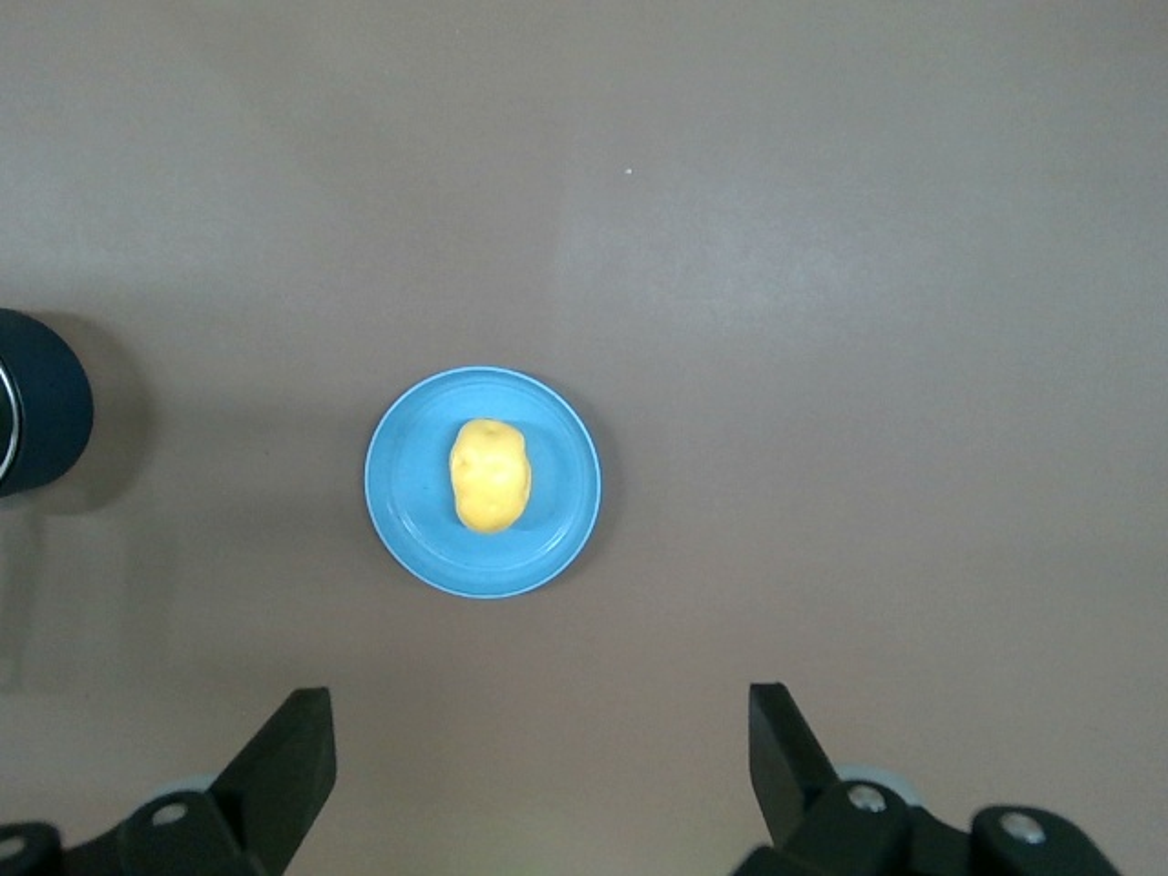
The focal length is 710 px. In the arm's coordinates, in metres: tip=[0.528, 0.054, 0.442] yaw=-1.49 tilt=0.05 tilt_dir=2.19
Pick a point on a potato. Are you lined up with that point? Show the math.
Potato: pixel (491, 477)
Going straight down, the gripper lands at: (592, 440)
Offset right in the picture ≈ -0.078 m
Offset up in the picture ≈ -0.023 m
Picture right, in the arm's axes = (cos(yaw), sin(yaw)) = (cos(-1.49), sin(-1.49)) = (0.081, -0.997)
Picture up, in the arm's axes = (-sin(yaw), cos(yaw)) = (0.997, 0.081)
Move = offset right × picture right + offset up × picture up = -0.078 × (0.081, -0.997) + (-0.023) × (0.997, 0.081) = (-0.029, 0.076) m
Goal = tip + move = (0.528, 0.054) + (-0.029, 0.076) = (0.499, 0.130) m
Length of the move = √((-0.029)² + 0.076²) = 0.081 m
Lined up (within 0.02 m)? 0.081 ≥ 0.02, so no
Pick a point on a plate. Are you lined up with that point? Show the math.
Plate: pixel (568, 491)
Going straight down, the gripper lands at: (592, 440)
Offset right in the picture ≈ -0.021 m
Offset up in the picture ≈ -0.045 m
Picture right, in the arm's axes = (cos(yaw), sin(yaw)) = (cos(-1.49), sin(-1.49)) = (0.081, -0.997)
Picture up, in the arm's axes = (-sin(yaw), cos(yaw)) = (0.997, 0.081)
Move = offset right × picture right + offset up × picture up = -0.021 × (0.081, -0.997) + (-0.045) × (0.997, 0.081) = (-0.047, 0.017) m
Goal = tip + move = (0.528, 0.054) + (-0.047, 0.017) = (0.481, 0.071) m
Length of the move = √((-0.047)² + 0.017²) = 0.050 m
Lined up (within 0.02 m)? 0.050 ≥ 0.02, so no
